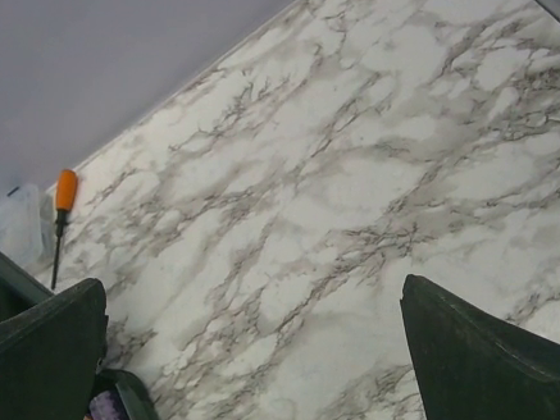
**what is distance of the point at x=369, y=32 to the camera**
about 25 in

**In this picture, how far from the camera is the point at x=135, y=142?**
about 30 in

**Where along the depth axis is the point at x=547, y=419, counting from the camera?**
about 3 in

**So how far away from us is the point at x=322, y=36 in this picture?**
about 26 in

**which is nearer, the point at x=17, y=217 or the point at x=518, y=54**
the point at x=518, y=54

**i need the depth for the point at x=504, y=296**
about 17 in

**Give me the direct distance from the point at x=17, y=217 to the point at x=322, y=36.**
about 21 in

